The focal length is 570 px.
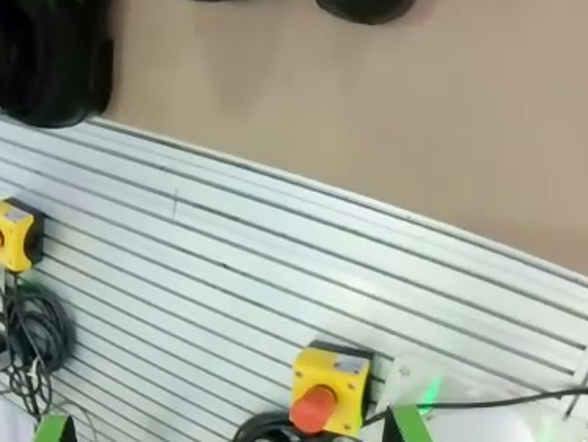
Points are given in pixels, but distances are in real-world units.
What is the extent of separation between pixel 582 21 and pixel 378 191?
0.623 feet

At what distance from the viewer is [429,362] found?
0.575m

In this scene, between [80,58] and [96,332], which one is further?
[96,332]

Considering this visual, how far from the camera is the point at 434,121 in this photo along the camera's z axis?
38.4 centimetres

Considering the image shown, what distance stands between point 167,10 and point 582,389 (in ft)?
1.712

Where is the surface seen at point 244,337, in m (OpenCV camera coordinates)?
(-0.057, 0.137, 0.666)

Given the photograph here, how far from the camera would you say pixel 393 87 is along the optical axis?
389 millimetres

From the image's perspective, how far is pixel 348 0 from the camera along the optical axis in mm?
307

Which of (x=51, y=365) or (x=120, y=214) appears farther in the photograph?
(x=51, y=365)

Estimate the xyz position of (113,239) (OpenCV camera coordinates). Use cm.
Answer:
(-23.1, 2.3, 71.1)

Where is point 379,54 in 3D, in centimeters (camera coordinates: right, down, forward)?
(6.1, -11.6, 38.6)

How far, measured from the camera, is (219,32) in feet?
1.405

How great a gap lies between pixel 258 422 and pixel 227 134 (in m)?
0.376

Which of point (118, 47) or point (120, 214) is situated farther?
point (120, 214)

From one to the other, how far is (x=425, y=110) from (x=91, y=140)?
455 millimetres

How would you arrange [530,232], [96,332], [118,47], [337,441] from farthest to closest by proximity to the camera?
1. [96,332]
2. [337,441]
3. [118,47]
4. [530,232]

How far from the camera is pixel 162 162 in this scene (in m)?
0.649

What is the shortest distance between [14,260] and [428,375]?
557mm

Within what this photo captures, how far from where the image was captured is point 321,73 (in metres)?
0.407

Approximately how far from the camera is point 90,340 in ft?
2.560

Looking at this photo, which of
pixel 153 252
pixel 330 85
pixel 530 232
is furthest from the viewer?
pixel 153 252

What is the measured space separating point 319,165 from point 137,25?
197 millimetres

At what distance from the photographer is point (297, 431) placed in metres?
0.641
